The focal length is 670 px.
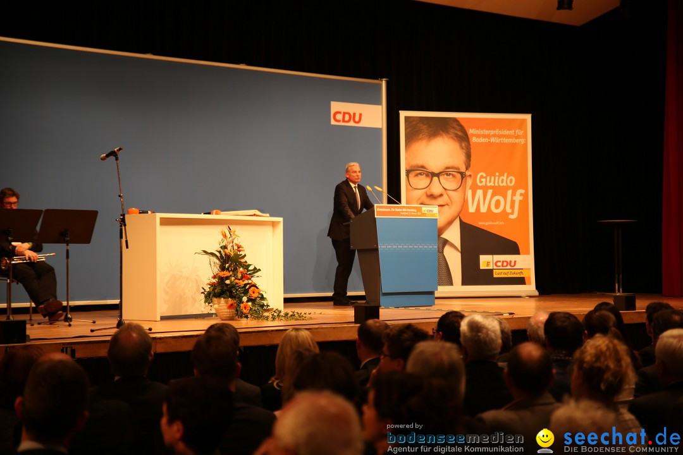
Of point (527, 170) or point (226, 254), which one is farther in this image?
point (527, 170)

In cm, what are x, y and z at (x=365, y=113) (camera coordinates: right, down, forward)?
(31, -147, 862)

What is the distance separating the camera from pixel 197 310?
5.75m

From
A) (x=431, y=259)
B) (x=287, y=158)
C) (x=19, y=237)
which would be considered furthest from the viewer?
(x=287, y=158)

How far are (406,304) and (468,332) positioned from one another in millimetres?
3711

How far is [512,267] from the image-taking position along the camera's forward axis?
8758 mm

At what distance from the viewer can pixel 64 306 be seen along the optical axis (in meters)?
6.60

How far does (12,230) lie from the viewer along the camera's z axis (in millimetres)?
4828

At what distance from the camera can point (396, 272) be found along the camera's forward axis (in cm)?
652

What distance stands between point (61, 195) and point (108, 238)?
639 millimetres

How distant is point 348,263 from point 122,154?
2.74m

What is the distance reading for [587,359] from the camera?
230cm

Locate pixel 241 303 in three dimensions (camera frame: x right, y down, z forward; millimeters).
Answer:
(-826, 628, 5520)

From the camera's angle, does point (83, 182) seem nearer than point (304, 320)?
No

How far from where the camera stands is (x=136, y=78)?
7277mm

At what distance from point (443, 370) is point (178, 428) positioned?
824mm

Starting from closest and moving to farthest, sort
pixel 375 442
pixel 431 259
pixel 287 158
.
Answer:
1. pixel 375 442
2. pixel 431 259
3. pixel 287 158

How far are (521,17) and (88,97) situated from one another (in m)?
6.14

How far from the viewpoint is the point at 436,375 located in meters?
2.11

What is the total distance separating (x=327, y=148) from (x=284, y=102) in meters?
0.78

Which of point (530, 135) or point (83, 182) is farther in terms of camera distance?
point (530, 135)

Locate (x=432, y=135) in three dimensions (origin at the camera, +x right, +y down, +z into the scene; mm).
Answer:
(1177, -1185, 8625)

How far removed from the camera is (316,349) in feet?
10.1
